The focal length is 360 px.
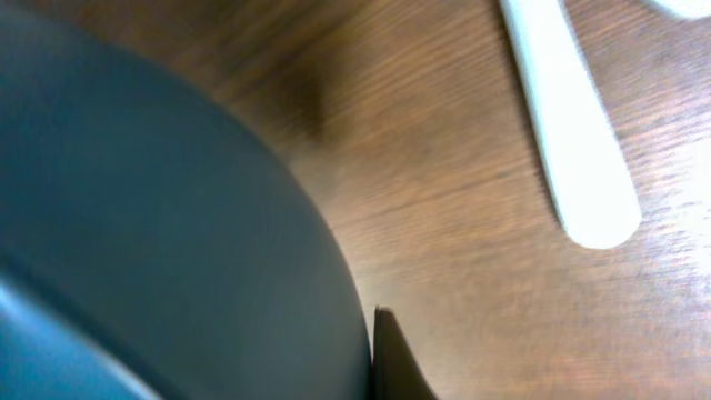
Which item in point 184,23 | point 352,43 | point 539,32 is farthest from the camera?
point 184,23

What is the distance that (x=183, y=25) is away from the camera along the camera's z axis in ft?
0.501

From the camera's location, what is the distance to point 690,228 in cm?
11.9

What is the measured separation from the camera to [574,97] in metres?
0.111

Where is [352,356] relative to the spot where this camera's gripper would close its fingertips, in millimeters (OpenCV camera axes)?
(0, -5, -28)

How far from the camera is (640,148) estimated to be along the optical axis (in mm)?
114

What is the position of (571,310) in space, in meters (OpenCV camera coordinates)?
(0.090, 0.046, 0.146)

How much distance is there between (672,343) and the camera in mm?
137

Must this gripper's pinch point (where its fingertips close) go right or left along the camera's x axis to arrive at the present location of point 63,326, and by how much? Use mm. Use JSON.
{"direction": "left", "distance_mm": 32}

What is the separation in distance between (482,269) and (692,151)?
79 millimetres

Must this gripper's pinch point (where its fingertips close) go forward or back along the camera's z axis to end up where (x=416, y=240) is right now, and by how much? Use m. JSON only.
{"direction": "forward", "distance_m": 0.063}

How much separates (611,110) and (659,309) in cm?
8.0

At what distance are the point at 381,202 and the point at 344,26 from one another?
0.071 metres

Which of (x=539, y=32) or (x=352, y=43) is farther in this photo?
(x=352, y=43)

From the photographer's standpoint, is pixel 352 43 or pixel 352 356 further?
pixel 352 43

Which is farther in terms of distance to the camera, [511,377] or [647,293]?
[511,377]

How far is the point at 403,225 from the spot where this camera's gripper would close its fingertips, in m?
0.070

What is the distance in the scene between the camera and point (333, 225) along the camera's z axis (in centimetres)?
17.0

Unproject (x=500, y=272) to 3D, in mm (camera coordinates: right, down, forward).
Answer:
(62, 31, 150)

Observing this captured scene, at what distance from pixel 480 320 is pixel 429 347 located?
33 millimetres

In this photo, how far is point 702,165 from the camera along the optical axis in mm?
110

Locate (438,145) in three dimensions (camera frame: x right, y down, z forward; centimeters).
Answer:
(3.3, -2.0, 13.6)

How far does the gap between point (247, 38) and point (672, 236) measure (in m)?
0.172

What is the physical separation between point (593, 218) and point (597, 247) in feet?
0.051

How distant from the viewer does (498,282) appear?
0.152 m

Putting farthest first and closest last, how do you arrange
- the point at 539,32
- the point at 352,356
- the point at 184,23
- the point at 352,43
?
the point at 184,23 > the point at 352,43 > the point at 539,32 > the point at 352,356

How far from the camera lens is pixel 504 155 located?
12.9 cm
